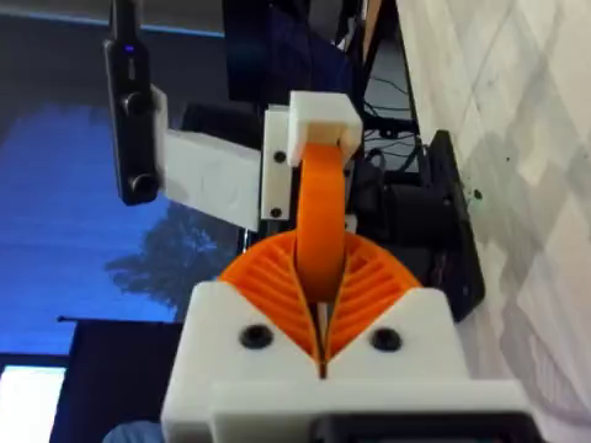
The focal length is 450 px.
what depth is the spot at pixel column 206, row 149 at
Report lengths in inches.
~12.9 in.

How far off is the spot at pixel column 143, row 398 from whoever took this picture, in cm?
~187.8 cm.

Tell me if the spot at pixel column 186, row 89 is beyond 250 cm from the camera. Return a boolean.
True

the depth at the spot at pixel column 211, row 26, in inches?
~152.9 in.

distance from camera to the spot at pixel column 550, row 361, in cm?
~29.0 cm.

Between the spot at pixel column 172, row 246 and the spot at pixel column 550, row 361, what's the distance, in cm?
~267.8 cm.

